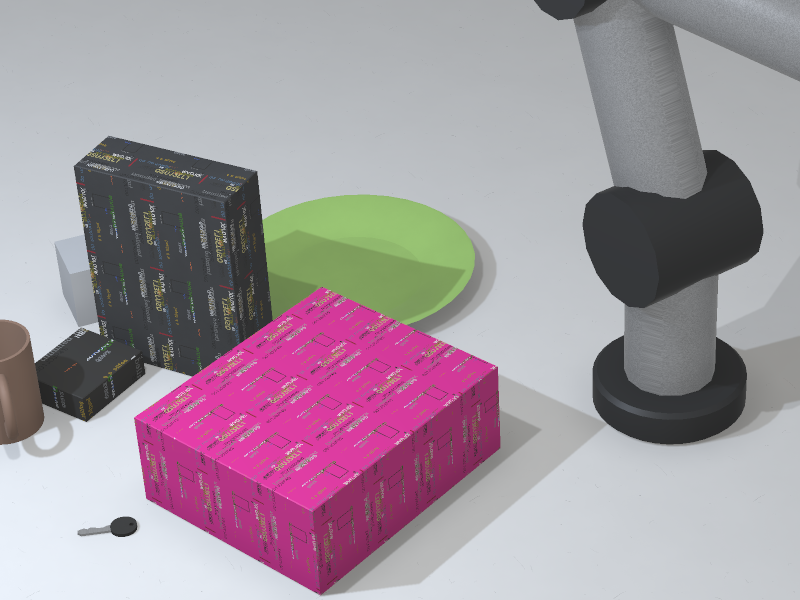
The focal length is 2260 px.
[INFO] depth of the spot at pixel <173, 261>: 2.05 m
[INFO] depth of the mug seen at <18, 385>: 2.03 m
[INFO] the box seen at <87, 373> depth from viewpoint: 2.09 m
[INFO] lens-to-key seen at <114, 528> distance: 1.95 m
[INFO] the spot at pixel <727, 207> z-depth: 1.92 m
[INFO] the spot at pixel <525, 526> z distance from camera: 1.93 m
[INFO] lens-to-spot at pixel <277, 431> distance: 1.90 m
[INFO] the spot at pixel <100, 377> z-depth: 2.09 m
